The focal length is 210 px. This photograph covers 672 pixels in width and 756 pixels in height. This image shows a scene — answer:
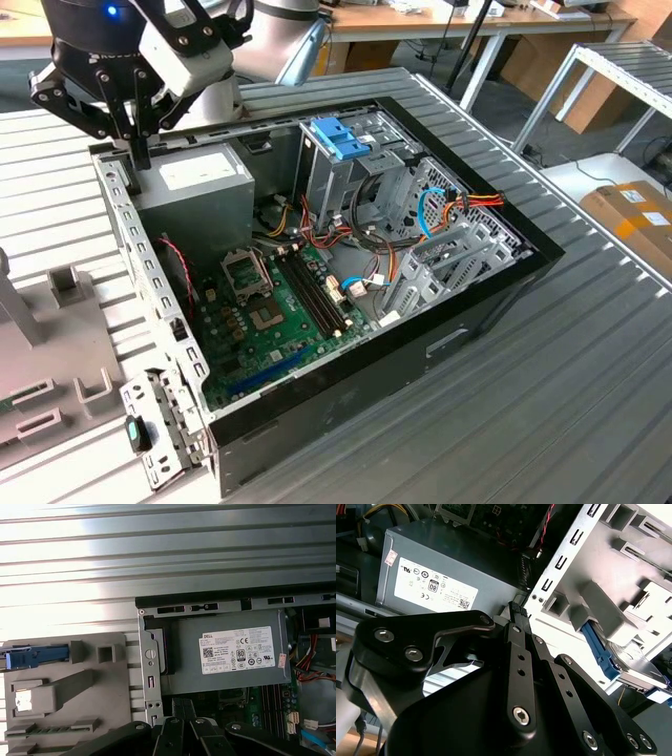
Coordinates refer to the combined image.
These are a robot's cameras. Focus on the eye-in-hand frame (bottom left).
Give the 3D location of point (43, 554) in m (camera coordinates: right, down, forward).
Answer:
(-0.226, -0.142, 0.375)

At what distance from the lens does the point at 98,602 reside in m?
0.374

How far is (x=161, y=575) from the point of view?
37.6cm

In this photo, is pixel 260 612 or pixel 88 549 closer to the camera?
pixel 260 612

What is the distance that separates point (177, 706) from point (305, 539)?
410 mm

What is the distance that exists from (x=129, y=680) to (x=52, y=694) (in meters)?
0.157

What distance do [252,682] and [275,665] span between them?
0.030 meters

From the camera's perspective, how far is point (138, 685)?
14.66 inches

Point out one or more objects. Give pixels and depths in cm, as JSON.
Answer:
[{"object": "grey fixture plate", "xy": [63, 688], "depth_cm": 25.3}]

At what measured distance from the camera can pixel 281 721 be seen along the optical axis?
0.351m

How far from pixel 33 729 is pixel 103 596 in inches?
10.24

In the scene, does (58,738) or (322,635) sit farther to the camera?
(58,738)

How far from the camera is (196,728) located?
10.7 cm

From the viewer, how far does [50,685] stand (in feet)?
0.754

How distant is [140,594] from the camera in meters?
0.375

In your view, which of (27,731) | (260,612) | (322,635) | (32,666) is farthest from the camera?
(27,731)

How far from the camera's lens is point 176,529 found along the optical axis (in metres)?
0.378

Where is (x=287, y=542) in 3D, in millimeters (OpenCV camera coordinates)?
(222, -168, 381)
